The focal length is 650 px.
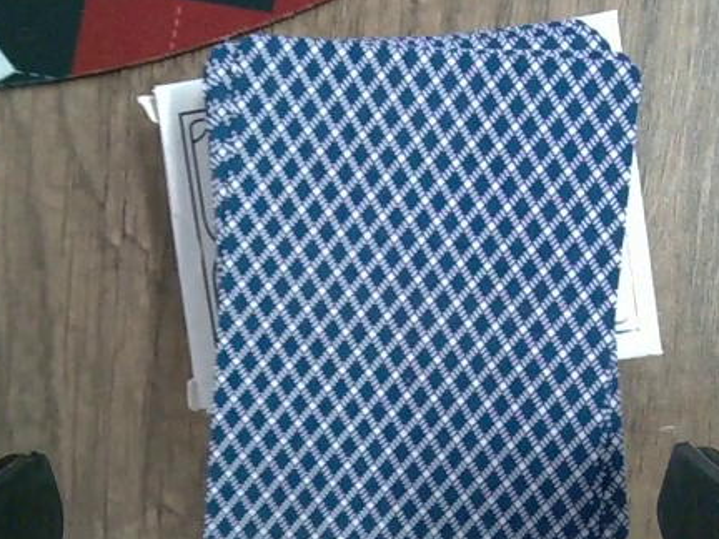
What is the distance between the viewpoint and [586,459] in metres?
0.102

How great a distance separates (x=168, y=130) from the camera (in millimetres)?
124

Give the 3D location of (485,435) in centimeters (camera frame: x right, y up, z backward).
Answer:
(2.0, -2.6, -10.3)

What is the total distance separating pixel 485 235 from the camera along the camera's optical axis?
101 millimetres

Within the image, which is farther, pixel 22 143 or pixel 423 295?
pixel 22 143

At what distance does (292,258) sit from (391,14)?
6.7cm

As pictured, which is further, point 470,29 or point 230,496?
point 470,29

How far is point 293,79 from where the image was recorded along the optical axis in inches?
3.96

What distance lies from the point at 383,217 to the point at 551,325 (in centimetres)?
3.1

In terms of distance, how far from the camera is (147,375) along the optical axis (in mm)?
147

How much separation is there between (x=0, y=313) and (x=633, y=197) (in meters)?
0.138

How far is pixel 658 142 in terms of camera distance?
0.452ft

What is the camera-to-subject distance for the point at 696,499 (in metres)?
0.087

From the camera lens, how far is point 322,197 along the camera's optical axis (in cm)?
10.1

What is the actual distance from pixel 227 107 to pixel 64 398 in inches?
3.35

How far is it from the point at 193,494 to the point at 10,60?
0.345 ft

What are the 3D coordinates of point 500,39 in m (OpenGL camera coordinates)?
(0.022, 0.036, -0.100)

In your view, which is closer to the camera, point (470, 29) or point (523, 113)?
point (523, 113)

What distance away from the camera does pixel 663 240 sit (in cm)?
13.9

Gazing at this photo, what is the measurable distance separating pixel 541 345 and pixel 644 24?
79 mm

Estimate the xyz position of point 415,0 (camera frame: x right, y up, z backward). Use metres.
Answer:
(0.012, 0.058, -0.138)
